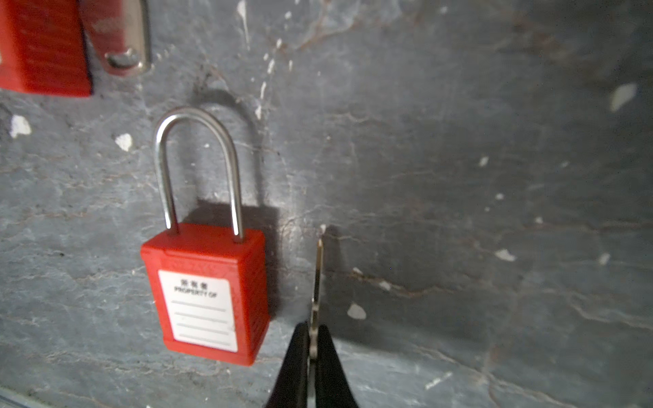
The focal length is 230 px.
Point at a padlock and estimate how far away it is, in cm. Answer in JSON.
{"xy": [205, 262], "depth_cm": 7.5}
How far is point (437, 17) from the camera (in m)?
0.060
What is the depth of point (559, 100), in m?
0.061
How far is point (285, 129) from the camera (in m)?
0.077
